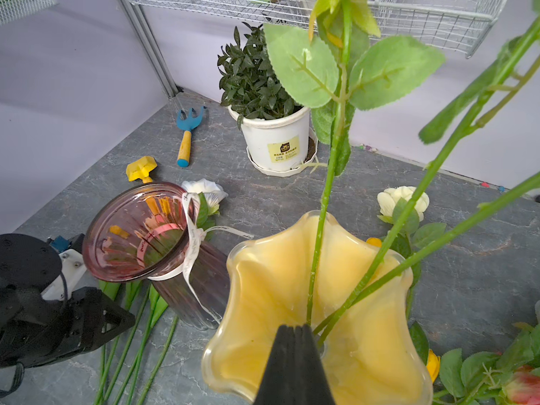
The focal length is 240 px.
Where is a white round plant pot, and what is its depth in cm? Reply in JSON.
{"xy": [278, 141], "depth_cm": 44.7}
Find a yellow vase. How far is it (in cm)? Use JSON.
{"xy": [379, 379], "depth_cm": 16.1}
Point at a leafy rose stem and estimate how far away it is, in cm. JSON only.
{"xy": [341, 100], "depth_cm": 14.0}
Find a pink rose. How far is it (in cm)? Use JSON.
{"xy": [539, 403], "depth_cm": 25.9}
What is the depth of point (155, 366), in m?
0.345
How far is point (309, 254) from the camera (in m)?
0.209
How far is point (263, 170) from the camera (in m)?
0.518
